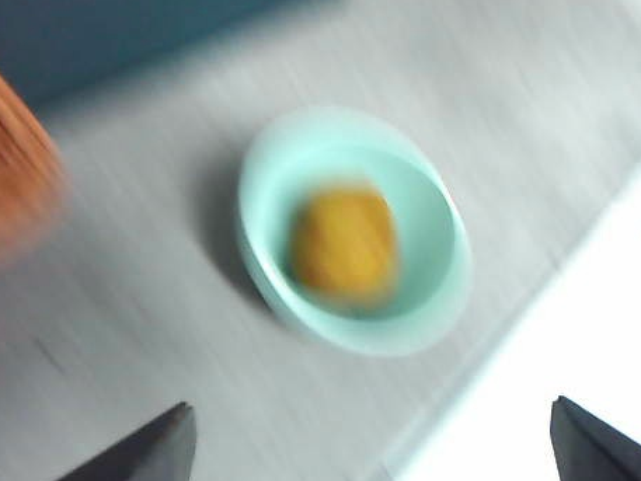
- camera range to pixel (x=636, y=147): 52.8 centimetres
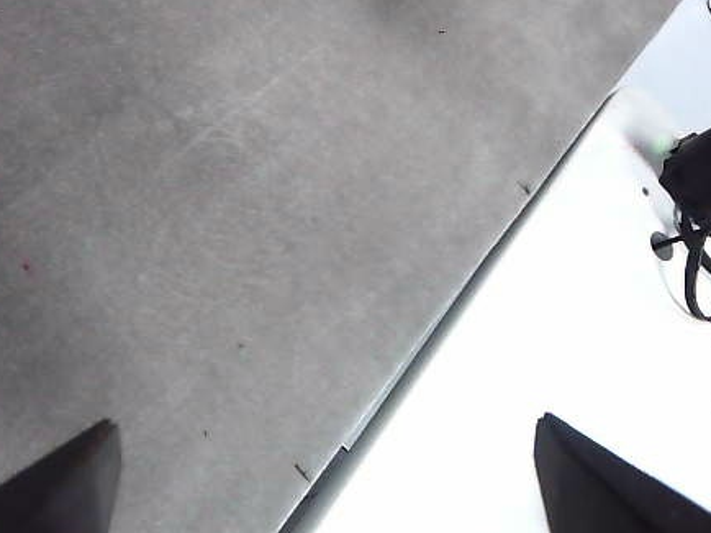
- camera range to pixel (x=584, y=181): 46.8 centimetres
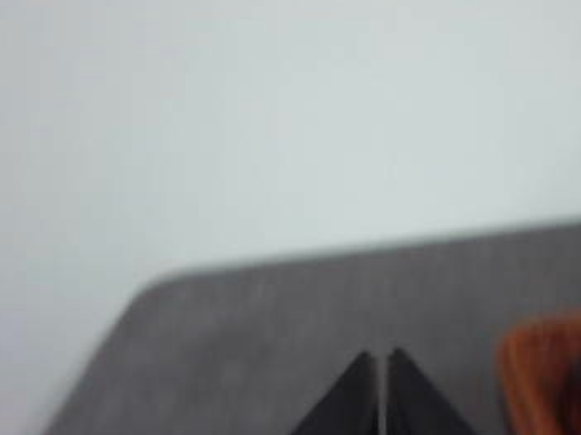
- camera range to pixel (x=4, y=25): 71.5 centimetres
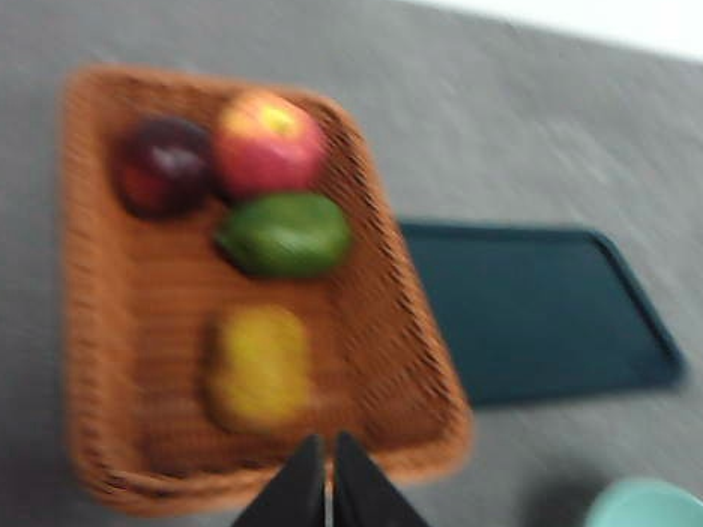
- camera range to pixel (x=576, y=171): 68.7 centimetres
